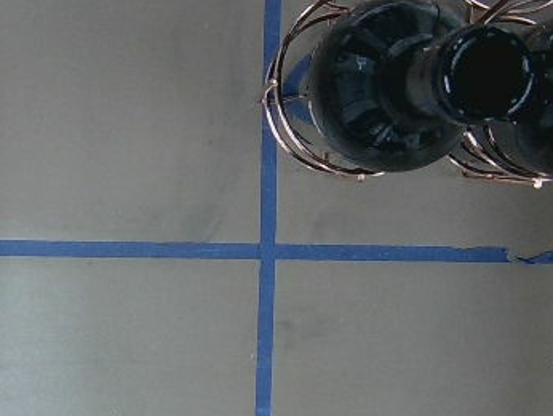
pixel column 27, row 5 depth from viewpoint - 0.447 meters
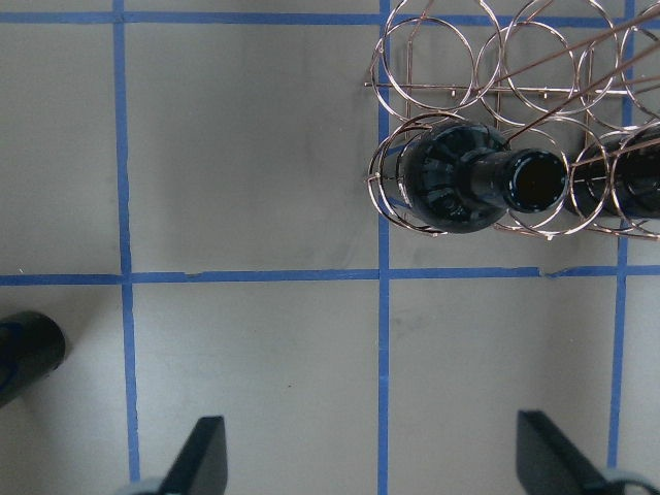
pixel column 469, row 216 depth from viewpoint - 0.292 meters
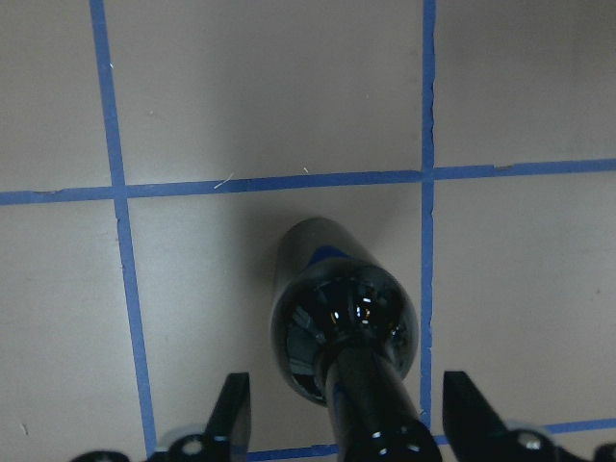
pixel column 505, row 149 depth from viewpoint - 0.357 meters
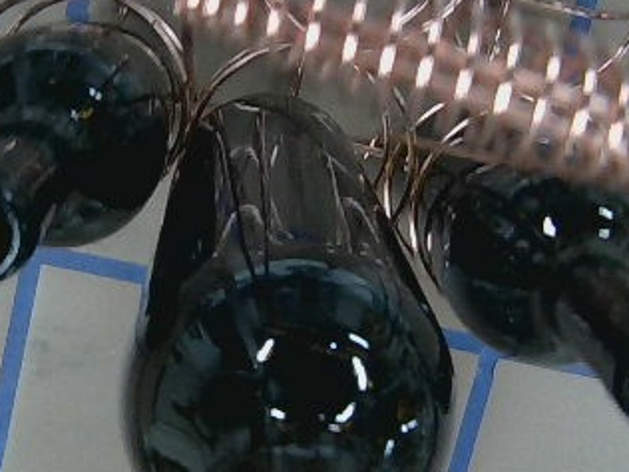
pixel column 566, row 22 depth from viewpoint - 0.448 meters
